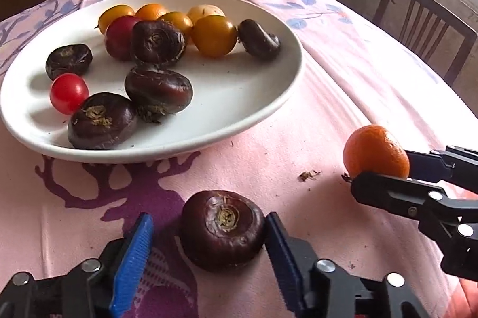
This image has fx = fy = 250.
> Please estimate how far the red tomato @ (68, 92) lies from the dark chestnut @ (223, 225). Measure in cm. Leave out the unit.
12.9
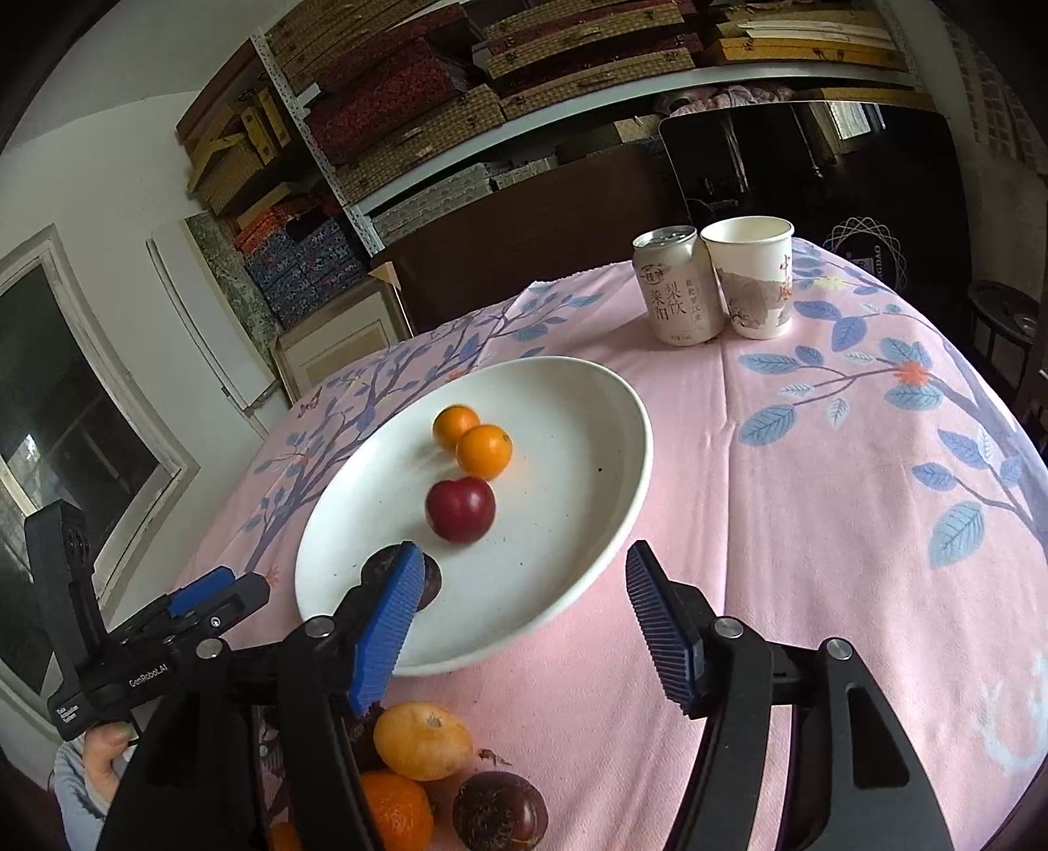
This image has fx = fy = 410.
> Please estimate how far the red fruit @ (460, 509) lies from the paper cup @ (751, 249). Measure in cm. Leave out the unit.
25.1
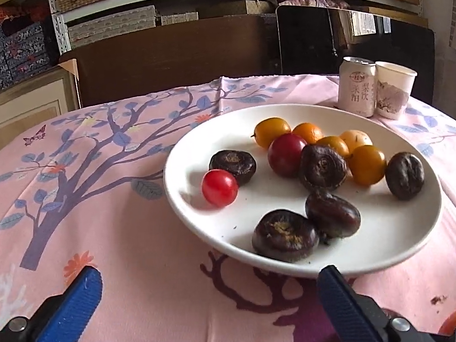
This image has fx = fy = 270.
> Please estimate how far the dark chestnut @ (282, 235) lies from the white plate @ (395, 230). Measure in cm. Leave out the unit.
10.5
